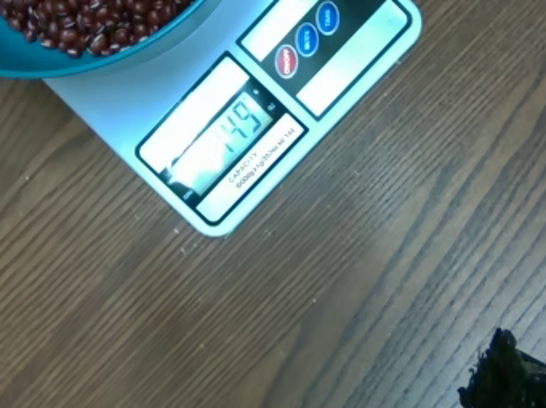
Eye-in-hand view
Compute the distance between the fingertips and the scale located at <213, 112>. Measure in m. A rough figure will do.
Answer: 0.17 m
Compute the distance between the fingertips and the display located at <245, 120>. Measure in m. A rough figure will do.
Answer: 0.17 m
